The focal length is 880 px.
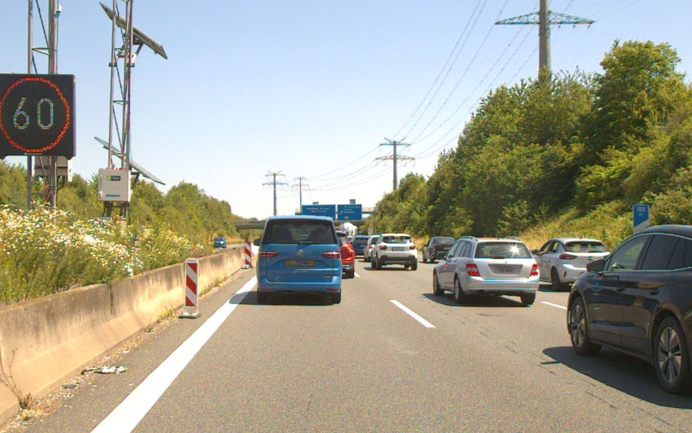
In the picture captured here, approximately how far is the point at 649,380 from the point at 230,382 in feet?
14.6

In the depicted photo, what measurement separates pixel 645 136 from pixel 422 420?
5536cm

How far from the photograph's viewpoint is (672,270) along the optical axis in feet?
29.9

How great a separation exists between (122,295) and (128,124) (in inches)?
235

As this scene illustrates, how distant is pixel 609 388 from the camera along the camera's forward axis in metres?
9.05

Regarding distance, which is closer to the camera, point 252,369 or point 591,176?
point 252,369

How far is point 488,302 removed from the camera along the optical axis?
65.3 feet

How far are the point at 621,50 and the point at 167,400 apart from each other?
2258 inches

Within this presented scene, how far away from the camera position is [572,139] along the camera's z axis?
62.3 meters

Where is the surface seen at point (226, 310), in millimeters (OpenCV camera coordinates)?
(-2371, 1762, 17287)

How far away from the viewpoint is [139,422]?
7.04 m

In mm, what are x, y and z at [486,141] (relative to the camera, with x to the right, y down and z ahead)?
(12700, -6438, 79798)

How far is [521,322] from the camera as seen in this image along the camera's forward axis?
15467mm

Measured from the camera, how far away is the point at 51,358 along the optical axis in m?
8.57

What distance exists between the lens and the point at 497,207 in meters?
70.7

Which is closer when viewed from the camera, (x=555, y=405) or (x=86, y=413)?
(x=86, y=413)

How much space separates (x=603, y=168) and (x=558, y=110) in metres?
20.0

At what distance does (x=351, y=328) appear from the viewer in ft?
47.0

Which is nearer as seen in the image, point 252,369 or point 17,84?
point 252,369

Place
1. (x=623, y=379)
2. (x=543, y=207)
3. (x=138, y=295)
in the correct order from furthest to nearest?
(x=543, y=207), (x=138, y=295), (x=623, y=379)

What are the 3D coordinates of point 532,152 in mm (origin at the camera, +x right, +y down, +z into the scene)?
(14573, -4791, 69142)

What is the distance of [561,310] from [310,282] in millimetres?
5250

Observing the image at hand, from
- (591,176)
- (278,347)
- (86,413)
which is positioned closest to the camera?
(86,413)
